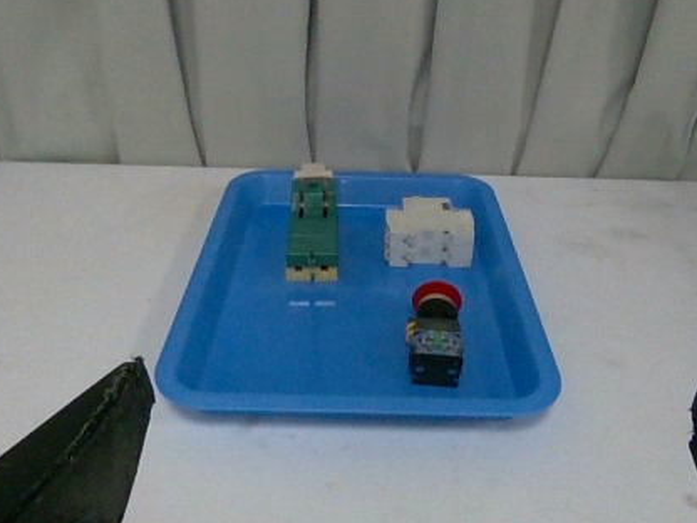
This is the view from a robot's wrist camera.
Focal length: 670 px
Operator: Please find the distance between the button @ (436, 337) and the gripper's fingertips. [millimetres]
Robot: 373
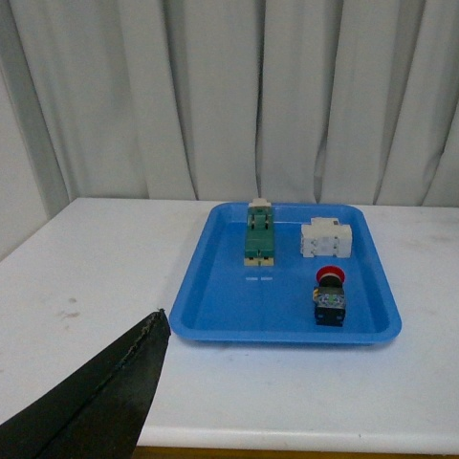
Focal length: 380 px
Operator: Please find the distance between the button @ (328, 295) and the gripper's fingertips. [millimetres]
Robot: 374
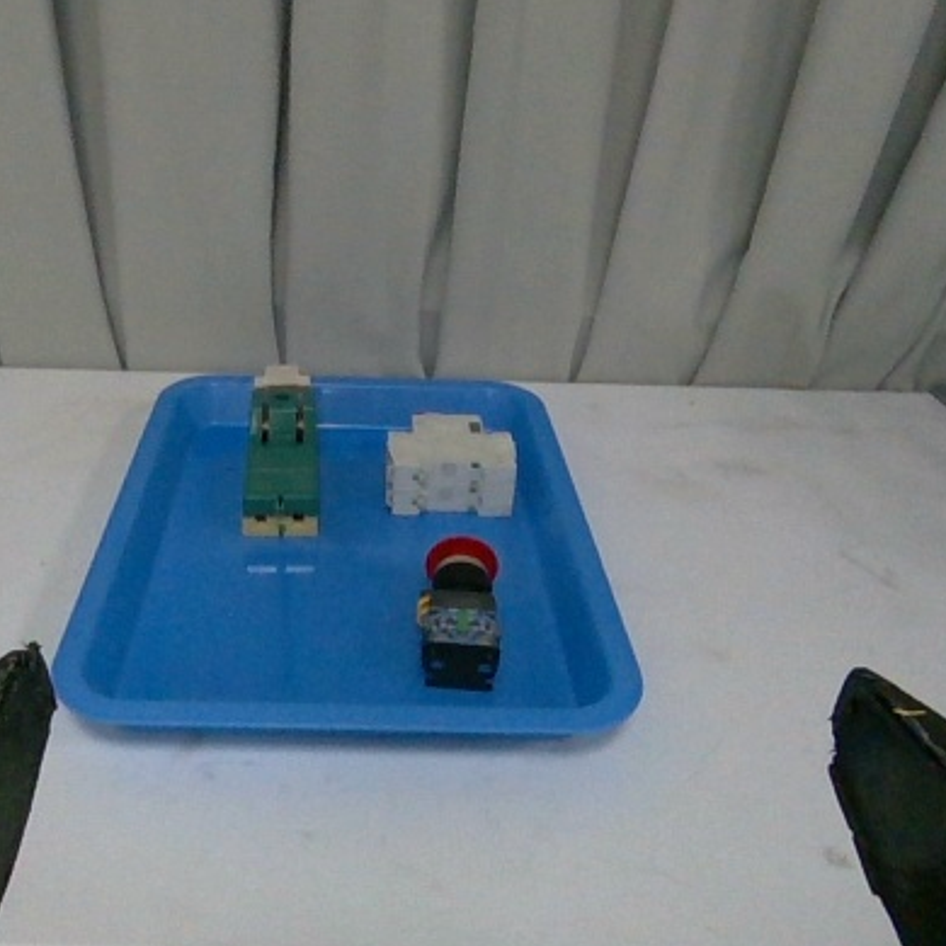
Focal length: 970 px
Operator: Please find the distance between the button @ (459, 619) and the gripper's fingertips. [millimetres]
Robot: 369
